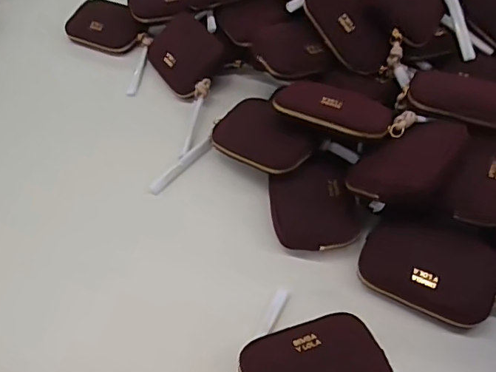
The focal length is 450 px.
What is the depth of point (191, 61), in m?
0.586
